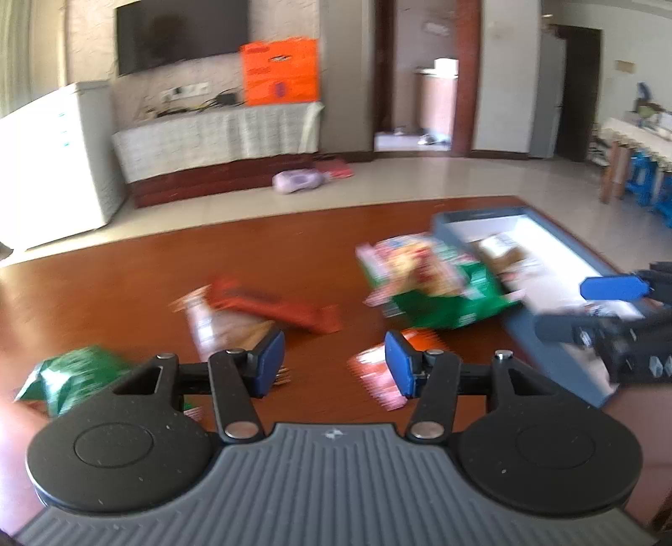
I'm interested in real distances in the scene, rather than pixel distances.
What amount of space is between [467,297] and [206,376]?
208mm

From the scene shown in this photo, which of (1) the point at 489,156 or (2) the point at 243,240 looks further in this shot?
(1) the point at 489,156

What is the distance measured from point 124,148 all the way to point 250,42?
40.65 inches

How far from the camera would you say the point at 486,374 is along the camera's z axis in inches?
3.37

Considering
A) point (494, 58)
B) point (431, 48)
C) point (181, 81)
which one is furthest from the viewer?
point (431, 48)

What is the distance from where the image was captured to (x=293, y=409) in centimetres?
20.9

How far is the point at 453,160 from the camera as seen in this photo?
8.005 feet

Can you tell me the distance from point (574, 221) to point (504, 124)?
1.395 meters

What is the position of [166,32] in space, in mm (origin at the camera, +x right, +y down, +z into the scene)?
(-1083, -1446, 1352)

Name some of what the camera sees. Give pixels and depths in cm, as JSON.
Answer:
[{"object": "lilac pack", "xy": [298, 181], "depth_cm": 170.8}, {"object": "orange box", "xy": [279, 71], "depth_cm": 145.6}, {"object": "TV stand", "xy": [218, 135], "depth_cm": 156.3}, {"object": "red packet", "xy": [268, 305], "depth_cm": 25.8}, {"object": "blue-rimmed white box", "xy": [558, 260], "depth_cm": 34.9}, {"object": "reddish-brown table", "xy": [126, 277], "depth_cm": 33.8}]

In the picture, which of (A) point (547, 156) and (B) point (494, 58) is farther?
(A) point (547, 156)

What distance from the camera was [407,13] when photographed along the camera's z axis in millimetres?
2675

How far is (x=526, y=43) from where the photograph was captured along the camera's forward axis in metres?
2.009

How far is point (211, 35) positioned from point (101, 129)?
89.2 cm

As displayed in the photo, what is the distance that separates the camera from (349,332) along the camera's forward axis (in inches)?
10.86

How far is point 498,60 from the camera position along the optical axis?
81.86 inches

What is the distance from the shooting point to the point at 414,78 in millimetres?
3171

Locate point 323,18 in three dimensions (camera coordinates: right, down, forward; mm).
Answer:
(-91, -1617, 1625)
